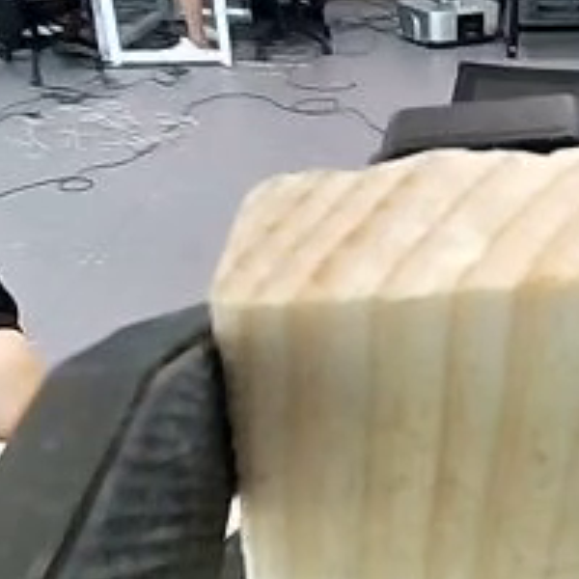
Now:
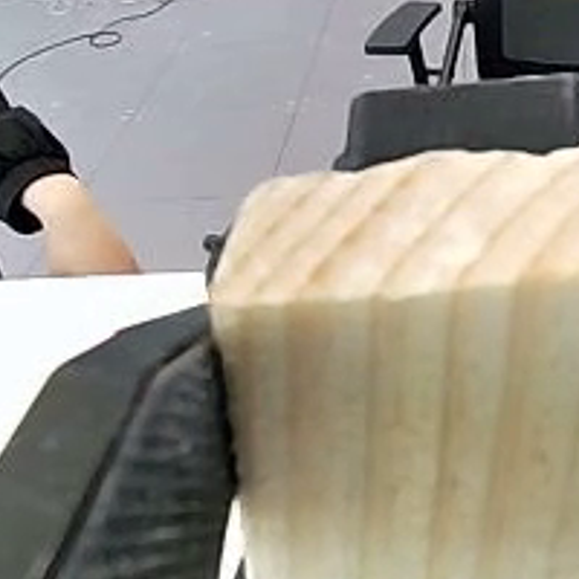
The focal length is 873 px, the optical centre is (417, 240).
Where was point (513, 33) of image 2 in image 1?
hidden
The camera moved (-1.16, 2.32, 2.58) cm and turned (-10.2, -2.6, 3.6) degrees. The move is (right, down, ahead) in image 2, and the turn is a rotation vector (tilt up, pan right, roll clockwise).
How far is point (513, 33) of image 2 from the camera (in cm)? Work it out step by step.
Match in image 1: hidden, so can't triangulate
Depth ≈ 138.5 cm
